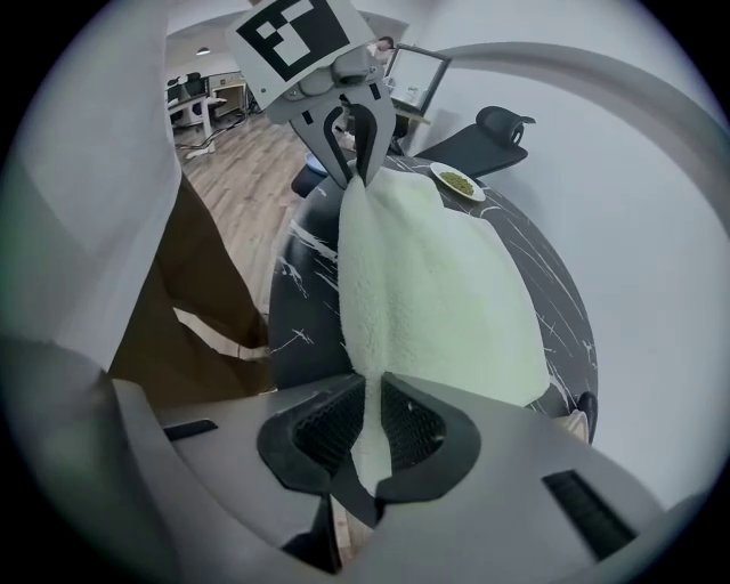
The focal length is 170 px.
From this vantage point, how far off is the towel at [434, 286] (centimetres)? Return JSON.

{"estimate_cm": 15.3}

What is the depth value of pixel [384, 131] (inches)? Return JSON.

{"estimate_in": 5.4}

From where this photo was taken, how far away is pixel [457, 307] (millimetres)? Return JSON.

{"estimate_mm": 153}

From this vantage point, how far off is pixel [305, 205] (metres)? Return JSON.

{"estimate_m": 0.191}

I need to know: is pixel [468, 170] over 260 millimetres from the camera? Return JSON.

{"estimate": true}

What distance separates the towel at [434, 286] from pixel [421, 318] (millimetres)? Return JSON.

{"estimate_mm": 34}

